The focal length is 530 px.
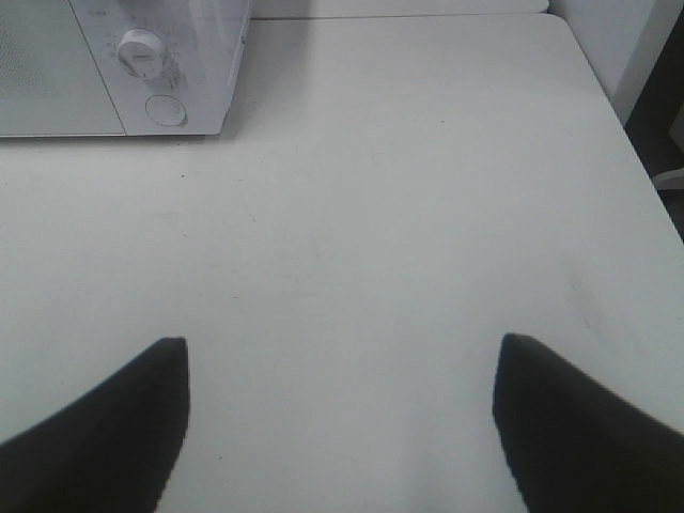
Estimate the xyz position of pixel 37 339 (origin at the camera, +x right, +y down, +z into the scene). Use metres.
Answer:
(-0.225, 0.077, 0.399)

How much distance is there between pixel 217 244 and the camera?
0.452 meters

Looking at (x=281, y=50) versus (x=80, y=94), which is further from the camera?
(x=281, y=50)

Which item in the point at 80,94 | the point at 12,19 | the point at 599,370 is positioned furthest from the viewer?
the point at 80,94

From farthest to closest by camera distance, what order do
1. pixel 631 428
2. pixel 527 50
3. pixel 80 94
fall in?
pixel 527 50 → pixel 80 94 → pixel 631 428

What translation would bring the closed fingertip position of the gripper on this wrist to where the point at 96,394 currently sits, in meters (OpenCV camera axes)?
(-0.041, -0.005, -0.030)

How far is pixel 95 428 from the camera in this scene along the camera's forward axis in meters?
0.079

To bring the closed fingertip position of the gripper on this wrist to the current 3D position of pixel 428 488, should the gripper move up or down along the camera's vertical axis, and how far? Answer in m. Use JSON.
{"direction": "down", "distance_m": 0.121}

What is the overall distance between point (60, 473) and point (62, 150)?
1.769ft

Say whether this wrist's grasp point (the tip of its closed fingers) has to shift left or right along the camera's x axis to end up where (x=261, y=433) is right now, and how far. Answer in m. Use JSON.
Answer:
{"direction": "left", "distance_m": 0.052}

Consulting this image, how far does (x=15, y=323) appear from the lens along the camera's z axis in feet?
1.340

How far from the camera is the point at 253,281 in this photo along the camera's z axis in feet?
1.396

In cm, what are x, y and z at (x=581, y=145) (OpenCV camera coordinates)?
(23.2, -8.6, 51.9)

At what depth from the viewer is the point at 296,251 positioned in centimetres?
44.4

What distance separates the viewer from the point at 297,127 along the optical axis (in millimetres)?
549

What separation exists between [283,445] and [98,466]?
284 millimetres

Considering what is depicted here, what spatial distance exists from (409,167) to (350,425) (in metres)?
0.252

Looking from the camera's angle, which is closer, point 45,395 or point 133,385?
point 133,385

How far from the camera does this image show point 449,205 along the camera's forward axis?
1.549 feet

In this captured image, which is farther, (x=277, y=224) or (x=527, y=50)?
(x=527, y=50)

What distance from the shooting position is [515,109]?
1.829ft

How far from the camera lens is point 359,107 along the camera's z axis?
56.8cm

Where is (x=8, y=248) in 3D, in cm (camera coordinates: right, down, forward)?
(-28.2, 1.1, 45.6)

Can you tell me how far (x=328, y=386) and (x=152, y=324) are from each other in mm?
143

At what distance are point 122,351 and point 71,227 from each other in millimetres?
143

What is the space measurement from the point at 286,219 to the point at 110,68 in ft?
0.655

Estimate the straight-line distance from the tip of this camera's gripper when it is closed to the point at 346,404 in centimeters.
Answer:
25.2
